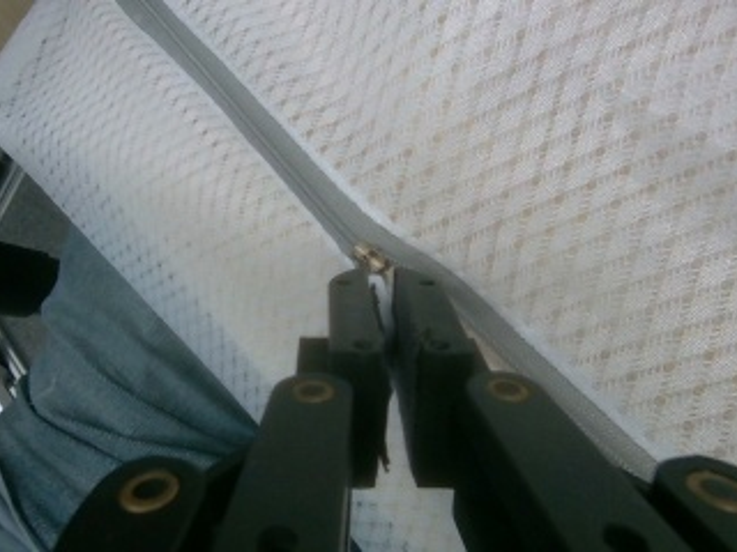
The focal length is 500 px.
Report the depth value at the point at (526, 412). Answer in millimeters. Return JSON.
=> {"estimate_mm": 68}
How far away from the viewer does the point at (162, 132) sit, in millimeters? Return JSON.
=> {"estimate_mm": 189}
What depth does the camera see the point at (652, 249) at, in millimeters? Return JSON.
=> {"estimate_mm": 138}
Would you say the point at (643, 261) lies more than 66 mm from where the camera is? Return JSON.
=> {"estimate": true}
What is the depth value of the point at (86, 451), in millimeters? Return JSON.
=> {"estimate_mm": 247}
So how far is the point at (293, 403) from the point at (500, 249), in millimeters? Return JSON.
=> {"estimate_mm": 100}
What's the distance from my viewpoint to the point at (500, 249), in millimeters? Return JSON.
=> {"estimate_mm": 151}
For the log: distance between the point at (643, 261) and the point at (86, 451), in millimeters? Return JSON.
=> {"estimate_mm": 263}
